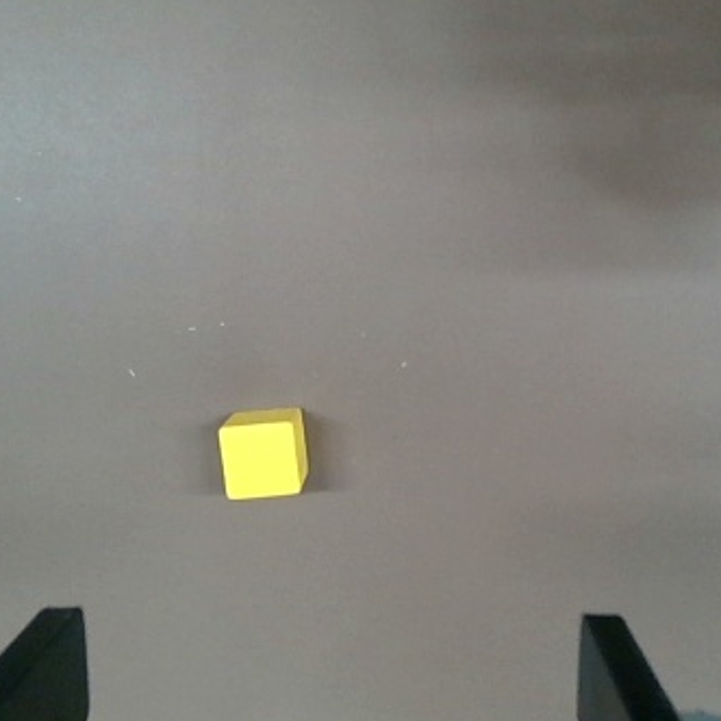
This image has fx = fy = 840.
gripper advance to level with the yellow block = 0.383 meters
the yellow block left or right of hand = left
